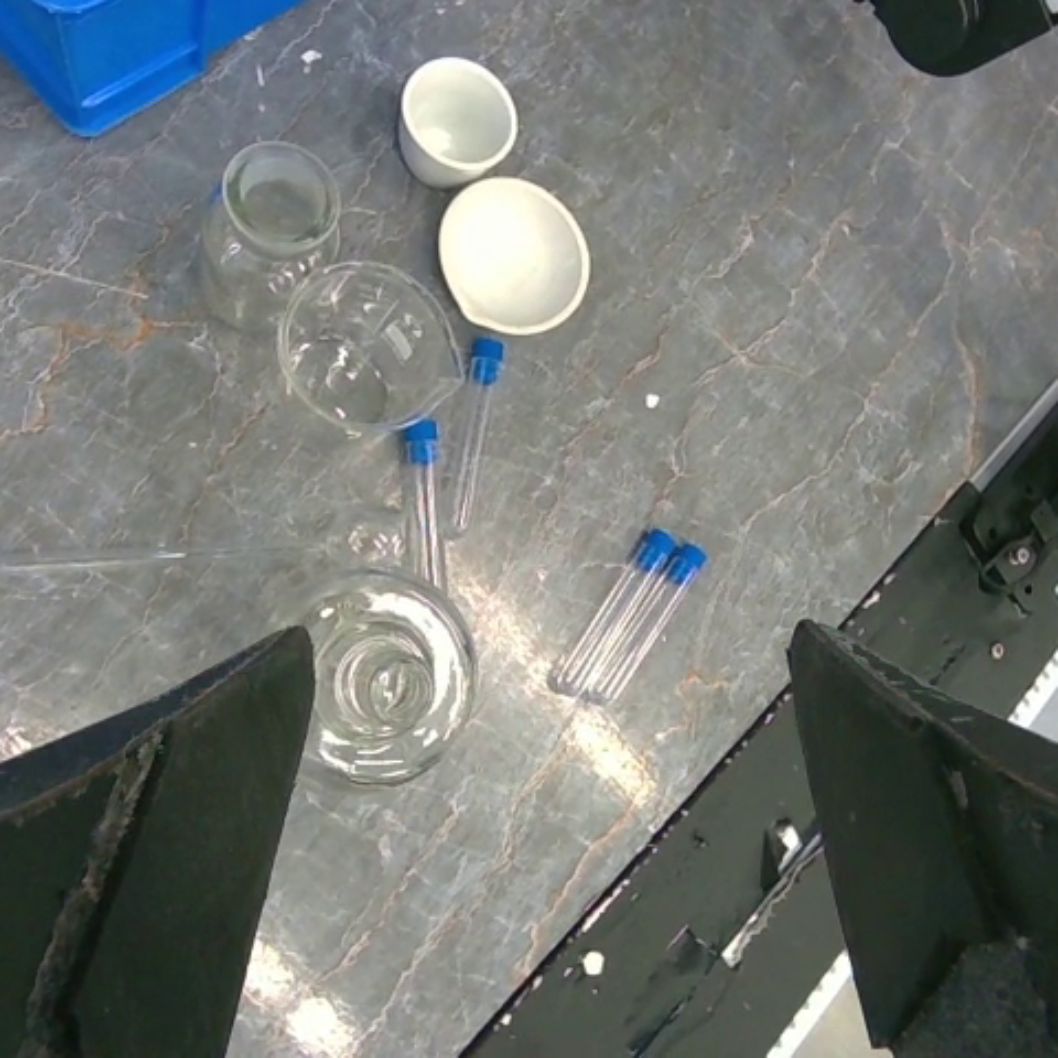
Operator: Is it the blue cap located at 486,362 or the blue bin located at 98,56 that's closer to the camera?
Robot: It's the blue bin.
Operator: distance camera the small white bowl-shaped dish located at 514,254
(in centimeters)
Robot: Looks like 36.3 centimeters.
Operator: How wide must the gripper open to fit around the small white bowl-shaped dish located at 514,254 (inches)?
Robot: Approximately 2.5 inches.
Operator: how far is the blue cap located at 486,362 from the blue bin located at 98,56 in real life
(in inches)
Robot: About 6.7 inches, straight-line.
